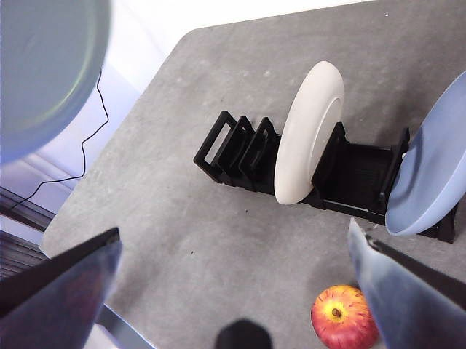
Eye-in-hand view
<question>Quick one: is the green plate at <44, 65> leftward of the tool tip? True or false?</question>
<answer>true</answer>
<question>How much further along its pointing direction must the tool tip go to reach the level of the green plate at <44, 65>?</question>
<answer>10.2 cm</answer>
<question>How far forward of the tool tip is the apple at <339, 318>, along the tool axis?</question>
<answer>15.7 cm</answer>
<question>How far does the apple at <339, 318> sit to either side of the jaws?</question>
<answer>10.8 cm right</answer>
